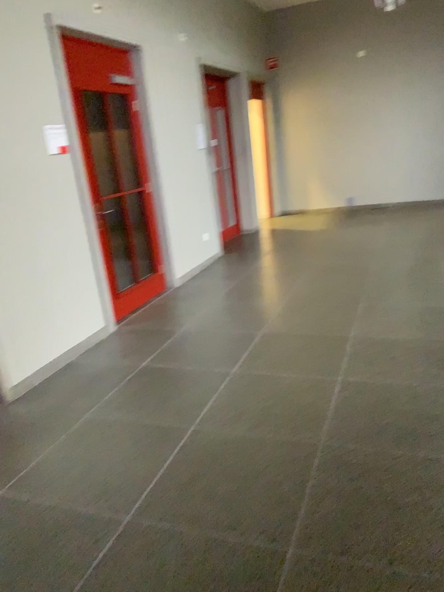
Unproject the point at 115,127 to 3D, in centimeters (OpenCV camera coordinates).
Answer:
(-98, -151, 456)

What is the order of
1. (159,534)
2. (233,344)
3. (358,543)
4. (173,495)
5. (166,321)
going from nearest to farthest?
(358,543), (159,534), (173,495), (233,344), (166,321)

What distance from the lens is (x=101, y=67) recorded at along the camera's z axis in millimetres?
4375

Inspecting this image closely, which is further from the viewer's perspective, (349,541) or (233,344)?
(233,344)

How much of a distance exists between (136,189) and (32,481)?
3.23 m

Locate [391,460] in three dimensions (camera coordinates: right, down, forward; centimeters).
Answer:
(77, 77, 222)

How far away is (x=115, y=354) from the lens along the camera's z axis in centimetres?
378

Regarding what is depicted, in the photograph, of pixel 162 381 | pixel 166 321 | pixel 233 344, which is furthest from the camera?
pixel 166 321

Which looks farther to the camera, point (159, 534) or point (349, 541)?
point (159, 534)

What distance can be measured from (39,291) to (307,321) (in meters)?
2.08

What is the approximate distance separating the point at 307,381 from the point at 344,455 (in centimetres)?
77

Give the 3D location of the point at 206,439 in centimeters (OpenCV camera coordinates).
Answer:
(-8, 77, 254)

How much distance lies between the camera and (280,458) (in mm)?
2330

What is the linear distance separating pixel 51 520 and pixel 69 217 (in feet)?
7.82

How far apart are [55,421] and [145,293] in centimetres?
219

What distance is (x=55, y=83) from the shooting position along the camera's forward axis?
365 centimetres

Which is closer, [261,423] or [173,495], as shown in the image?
[173,495]

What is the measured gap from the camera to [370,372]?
120 inches

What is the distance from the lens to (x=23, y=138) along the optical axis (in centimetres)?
338

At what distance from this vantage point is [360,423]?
2525 mm

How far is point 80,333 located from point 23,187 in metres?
1.23

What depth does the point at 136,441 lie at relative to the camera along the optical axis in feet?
8.45

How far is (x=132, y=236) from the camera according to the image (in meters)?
4.86
